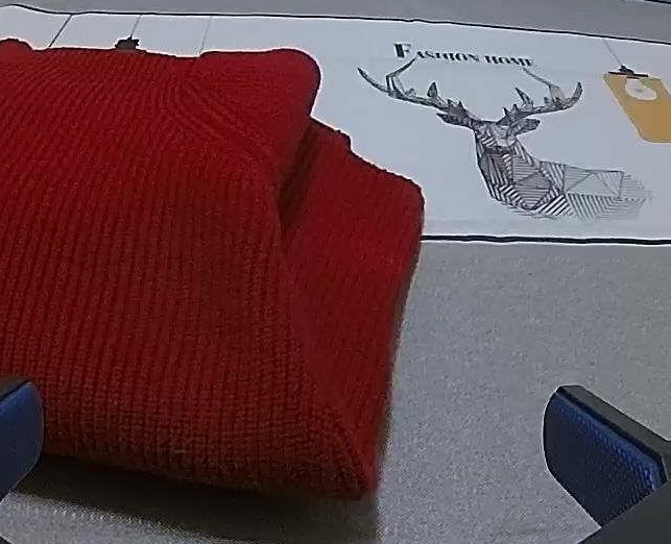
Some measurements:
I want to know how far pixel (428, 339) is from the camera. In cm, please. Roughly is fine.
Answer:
Roughly 39 centimetres from the viewpoint.
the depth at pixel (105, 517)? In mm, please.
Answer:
Maybe 299 millimetres.
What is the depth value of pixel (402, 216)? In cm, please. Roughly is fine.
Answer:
I'd estimate 44 centimetres.
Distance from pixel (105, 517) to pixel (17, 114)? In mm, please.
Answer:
Just about 211 millimetres.
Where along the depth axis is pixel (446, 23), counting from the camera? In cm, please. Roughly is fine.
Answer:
I'd estimate 70 centimetres.
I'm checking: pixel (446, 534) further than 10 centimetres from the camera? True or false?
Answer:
True.
